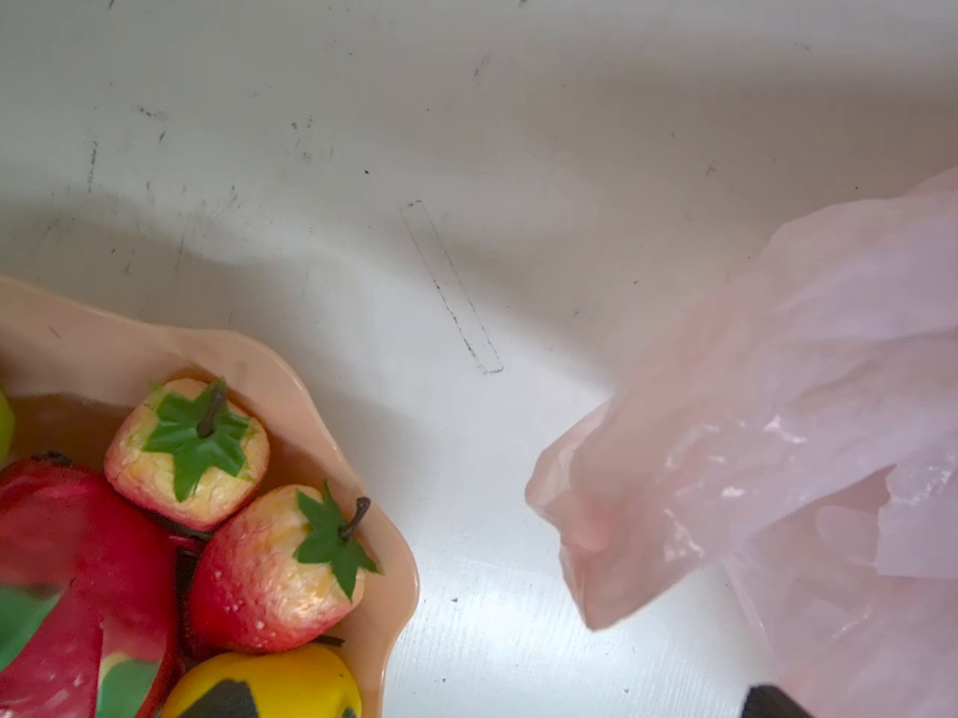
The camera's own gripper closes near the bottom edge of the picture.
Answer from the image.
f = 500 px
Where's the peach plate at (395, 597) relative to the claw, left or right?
Left
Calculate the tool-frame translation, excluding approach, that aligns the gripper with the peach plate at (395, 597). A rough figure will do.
4 cm left, then 7 cm down
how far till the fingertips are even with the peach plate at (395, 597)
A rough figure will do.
Approximately 9 cm
